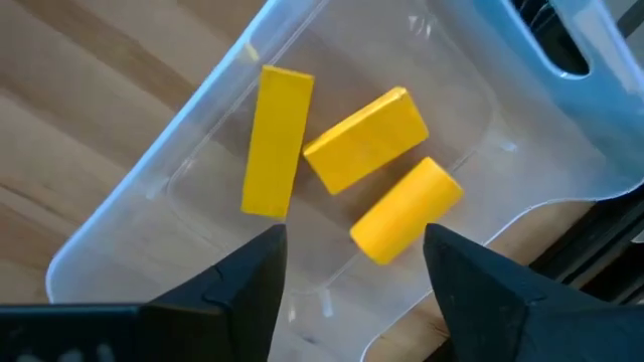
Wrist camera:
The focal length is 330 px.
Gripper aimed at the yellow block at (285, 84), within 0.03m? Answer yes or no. No
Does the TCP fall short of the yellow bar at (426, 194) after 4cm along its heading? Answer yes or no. Yes
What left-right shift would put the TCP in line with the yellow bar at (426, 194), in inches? 1.6in right
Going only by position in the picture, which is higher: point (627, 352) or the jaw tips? The jaw tips
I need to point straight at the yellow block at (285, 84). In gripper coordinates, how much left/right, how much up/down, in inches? 1.2in left / 1.7in up
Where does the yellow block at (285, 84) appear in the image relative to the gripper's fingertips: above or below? Above
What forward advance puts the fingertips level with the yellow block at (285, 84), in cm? 6.4cm
